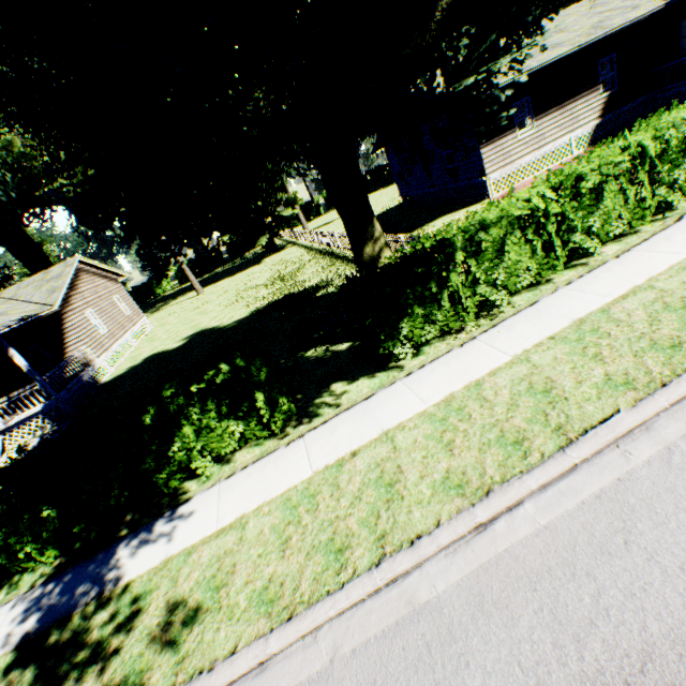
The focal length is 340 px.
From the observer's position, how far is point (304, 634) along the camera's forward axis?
3730mm

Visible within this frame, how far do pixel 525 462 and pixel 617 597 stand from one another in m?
1.48

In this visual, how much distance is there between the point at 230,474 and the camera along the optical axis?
21.7ft

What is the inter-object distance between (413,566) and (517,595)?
41.8 inches

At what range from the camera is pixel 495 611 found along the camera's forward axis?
323 centimetres

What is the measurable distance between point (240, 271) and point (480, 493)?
3708 cm

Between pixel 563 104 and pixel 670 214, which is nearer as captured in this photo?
pixel 670 214

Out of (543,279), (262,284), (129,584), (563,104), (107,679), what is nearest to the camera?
(107,679)

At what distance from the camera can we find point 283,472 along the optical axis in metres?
6.03

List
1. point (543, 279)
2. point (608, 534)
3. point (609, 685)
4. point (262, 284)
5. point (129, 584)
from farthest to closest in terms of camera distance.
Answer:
point (262, 284)
point (543, 279)
point (129, 584)
point (608, 534)
point (609, 685)

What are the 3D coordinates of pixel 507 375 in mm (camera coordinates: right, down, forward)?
(2739, 544, 5711)

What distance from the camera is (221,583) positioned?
182 inches

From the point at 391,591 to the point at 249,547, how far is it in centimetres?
223

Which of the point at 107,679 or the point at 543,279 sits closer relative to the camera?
the point at 107,679

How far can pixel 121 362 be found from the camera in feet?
70.8

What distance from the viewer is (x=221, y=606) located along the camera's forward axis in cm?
433

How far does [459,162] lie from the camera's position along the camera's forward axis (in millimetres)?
18062

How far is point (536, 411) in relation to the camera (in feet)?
15.9

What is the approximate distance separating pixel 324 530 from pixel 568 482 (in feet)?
10.1

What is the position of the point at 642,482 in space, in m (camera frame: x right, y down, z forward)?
(3.17, 1.48, 3.63)

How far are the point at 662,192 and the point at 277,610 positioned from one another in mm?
11143

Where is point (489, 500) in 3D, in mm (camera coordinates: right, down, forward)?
(1725, 1851, 4043)

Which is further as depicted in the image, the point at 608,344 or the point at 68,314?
the point at 68,314
